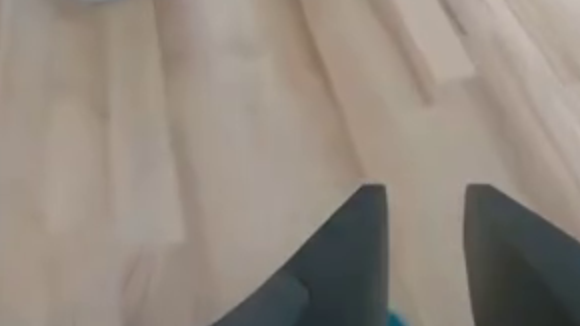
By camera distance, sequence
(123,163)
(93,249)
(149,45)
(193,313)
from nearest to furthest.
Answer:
(193,313), (93,249), (123,163), (149,45)

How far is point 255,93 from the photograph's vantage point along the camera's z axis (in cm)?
56.6

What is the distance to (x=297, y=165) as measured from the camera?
51.5 centimetres

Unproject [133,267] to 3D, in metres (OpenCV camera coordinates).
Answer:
(-0.104, 0.069, 0.468)

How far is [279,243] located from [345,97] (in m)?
0.15

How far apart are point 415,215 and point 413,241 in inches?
0.87

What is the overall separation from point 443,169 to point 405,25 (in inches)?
6.89

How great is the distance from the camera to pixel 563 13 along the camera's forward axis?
62.1cm

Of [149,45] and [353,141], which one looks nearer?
[353,141]

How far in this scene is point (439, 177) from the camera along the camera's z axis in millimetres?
503

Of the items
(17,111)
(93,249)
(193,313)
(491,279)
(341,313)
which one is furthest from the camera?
(17,111)

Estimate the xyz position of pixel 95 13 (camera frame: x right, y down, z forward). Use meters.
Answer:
(-0.184, -0.144, 0.635)

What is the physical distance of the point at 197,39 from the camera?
0.61 metres

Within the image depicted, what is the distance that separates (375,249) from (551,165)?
1.542ft

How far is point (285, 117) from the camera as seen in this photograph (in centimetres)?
54.7

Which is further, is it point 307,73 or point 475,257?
point 307,73

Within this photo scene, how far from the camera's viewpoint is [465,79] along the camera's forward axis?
569 millimetres

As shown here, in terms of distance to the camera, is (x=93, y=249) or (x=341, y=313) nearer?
(x=341, y=313)

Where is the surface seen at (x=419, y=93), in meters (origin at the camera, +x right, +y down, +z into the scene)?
(0.114, -0.061, 0.560)

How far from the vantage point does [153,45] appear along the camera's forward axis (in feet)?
1.98

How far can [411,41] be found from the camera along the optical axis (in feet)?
1.97

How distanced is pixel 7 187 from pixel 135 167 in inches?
3.60
